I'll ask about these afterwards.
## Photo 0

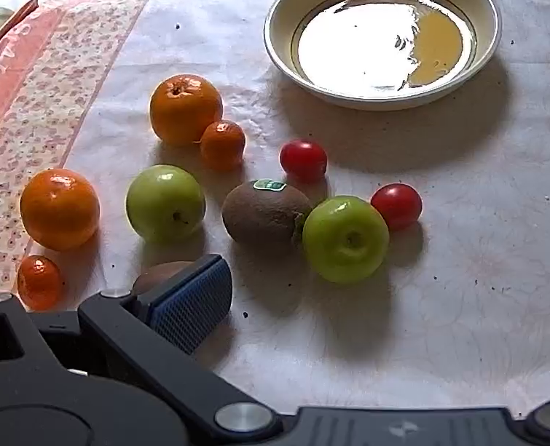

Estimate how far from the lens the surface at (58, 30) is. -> 56.4 cm
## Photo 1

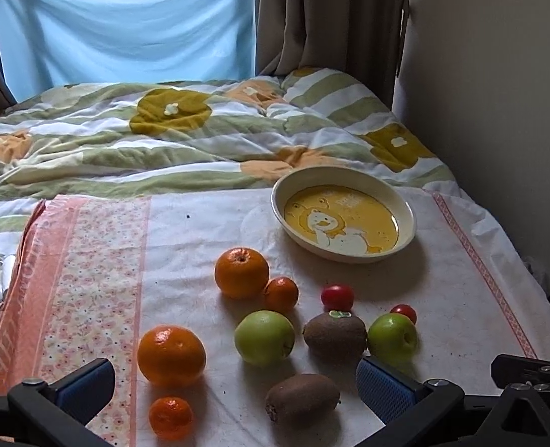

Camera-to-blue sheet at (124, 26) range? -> 138.9 cm
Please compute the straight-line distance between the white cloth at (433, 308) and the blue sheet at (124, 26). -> 159.9 cm
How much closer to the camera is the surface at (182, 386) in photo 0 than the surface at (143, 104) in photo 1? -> 106.3 cm
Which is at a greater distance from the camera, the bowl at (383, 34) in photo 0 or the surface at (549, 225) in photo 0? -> the bowl at (383, 34) in photo 0
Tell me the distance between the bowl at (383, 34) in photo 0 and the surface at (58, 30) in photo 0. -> 37.1 cm
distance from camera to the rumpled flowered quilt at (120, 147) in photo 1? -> 96.9 cm
